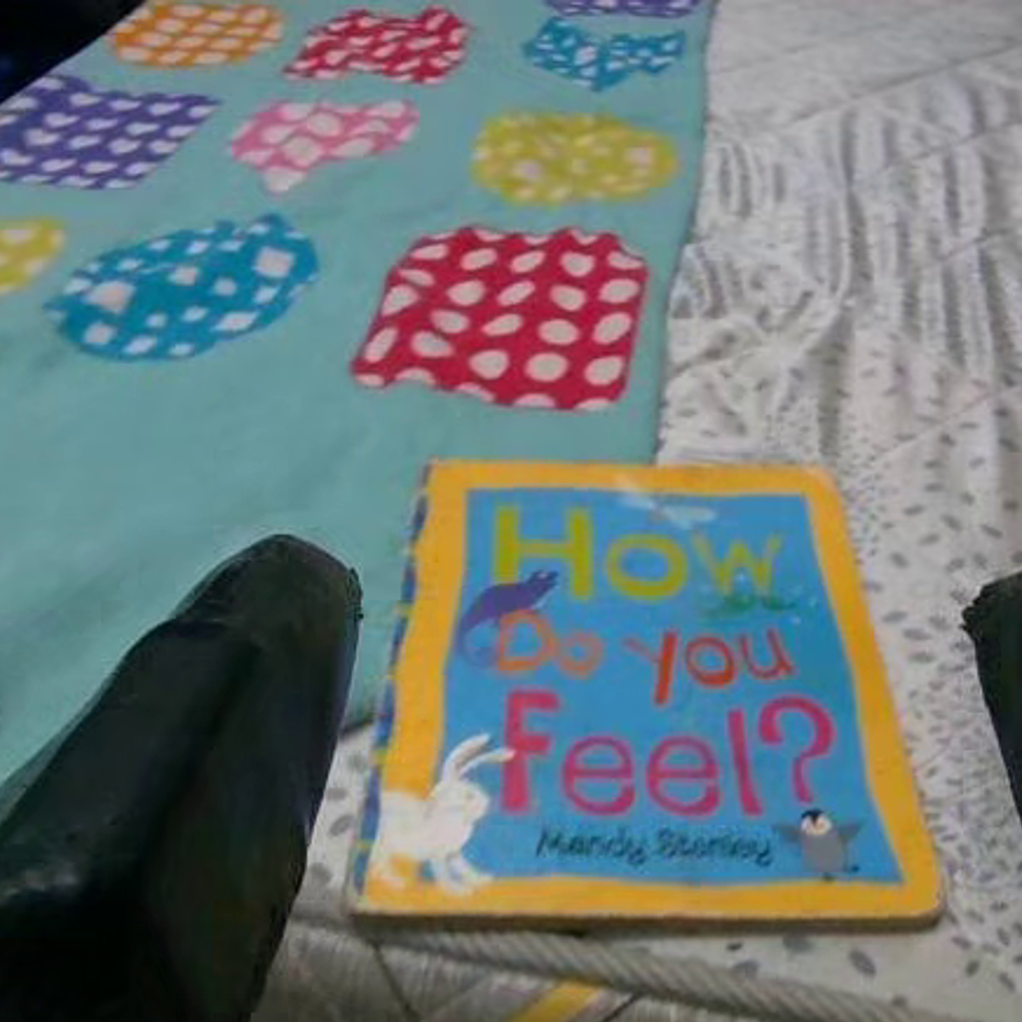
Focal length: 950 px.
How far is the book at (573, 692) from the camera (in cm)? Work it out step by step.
Real size ≈ 16.8 cm
Opposite edges: (389, 691), (886, 696)
Size in the image = √((886 − 389)² + (696 − 691)²) = 497 px
Distance = focal length × real size / size in the image = 950 × 16.8 / 497 = 32.1 cm
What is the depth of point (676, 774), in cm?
29.9
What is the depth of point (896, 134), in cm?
62.8
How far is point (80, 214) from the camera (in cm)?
56.2
